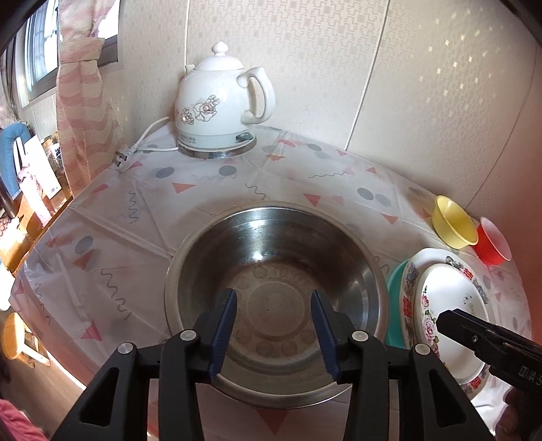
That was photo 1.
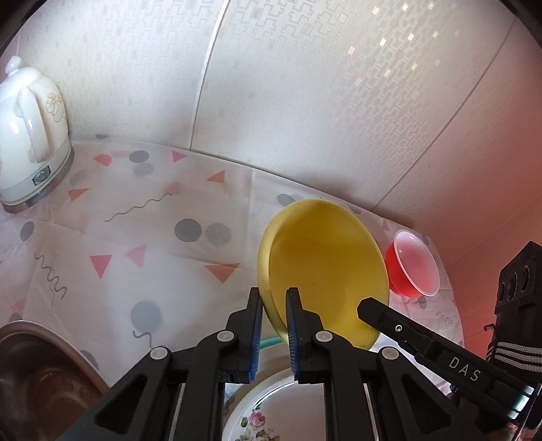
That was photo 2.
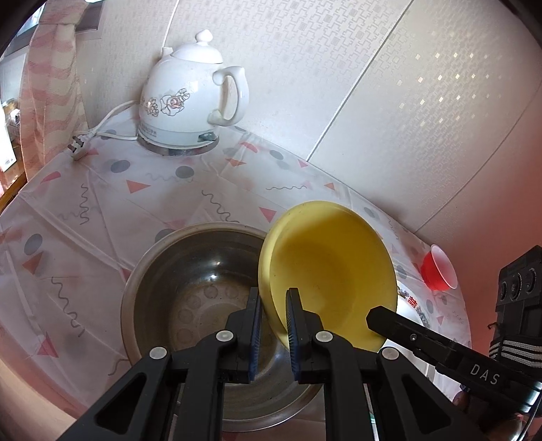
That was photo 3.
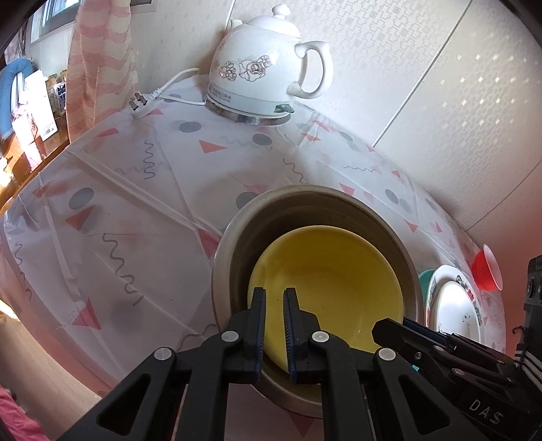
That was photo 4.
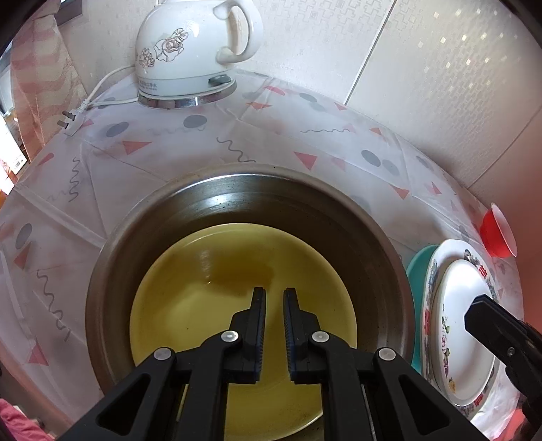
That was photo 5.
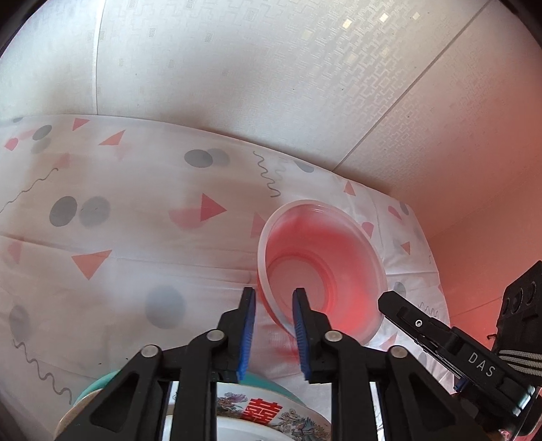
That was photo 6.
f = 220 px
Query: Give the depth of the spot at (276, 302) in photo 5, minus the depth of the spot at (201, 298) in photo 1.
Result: -3.8 centimetres
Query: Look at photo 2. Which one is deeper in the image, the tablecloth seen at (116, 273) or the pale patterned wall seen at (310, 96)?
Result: The pale patterned wall
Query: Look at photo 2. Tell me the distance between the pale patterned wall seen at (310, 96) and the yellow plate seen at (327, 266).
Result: Roughly 22.7 centimetres
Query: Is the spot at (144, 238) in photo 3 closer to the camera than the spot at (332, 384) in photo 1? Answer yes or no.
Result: No
